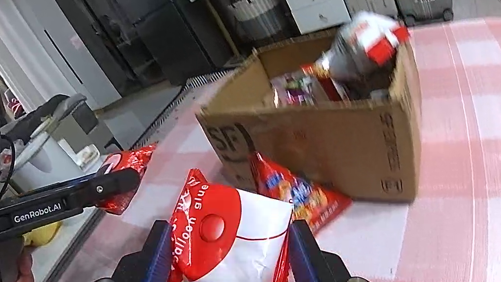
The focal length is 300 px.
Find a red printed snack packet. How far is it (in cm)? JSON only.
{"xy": [304, 199], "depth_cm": 25.4}
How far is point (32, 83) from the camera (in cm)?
289.4
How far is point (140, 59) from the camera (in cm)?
260.7
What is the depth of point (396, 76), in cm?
19.4
